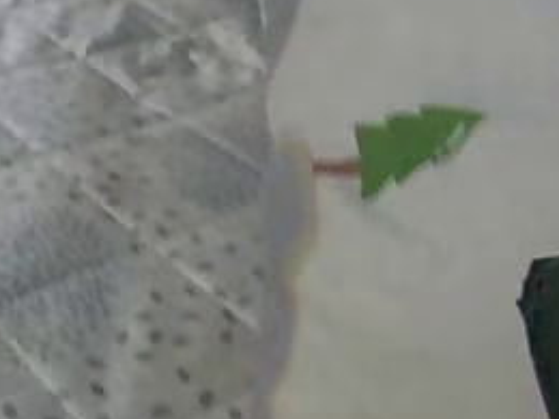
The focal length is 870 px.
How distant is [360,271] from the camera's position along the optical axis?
0.268 meters

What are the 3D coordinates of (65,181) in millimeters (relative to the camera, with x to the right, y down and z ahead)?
(-119, -15, 477)

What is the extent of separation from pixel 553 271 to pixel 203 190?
393 mm

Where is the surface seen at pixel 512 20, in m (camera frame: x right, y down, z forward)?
(0.080, -0.066, 0.323)

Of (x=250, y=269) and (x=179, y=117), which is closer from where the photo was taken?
(x=250, y=269)

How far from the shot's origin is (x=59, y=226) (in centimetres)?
44.3

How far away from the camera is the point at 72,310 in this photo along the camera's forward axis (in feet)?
1.285

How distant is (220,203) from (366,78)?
0.162 m

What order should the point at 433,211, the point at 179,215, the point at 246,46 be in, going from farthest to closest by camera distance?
the point at 246,46 > the point at 179,215 > the point at 433,211

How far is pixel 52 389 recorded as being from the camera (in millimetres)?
350

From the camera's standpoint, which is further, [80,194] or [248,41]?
[248,41]

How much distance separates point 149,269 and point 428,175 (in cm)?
18.3

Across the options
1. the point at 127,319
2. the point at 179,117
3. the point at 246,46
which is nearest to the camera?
the point at 127,319

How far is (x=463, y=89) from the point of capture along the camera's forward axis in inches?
12.08

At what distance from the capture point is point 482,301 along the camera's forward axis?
0.803ft

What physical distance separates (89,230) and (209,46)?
0.241 metres

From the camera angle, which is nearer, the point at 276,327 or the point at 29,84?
the point at 276,327

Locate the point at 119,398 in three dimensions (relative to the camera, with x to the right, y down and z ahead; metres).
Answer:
(-0.066, 0.078, 0.354)

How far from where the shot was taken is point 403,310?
0.827 ft

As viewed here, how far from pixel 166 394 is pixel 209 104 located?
0.257 m

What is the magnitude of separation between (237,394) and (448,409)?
0.153 meters

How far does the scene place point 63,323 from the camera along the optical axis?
38.4 centimetres

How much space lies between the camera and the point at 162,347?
1.257 feet
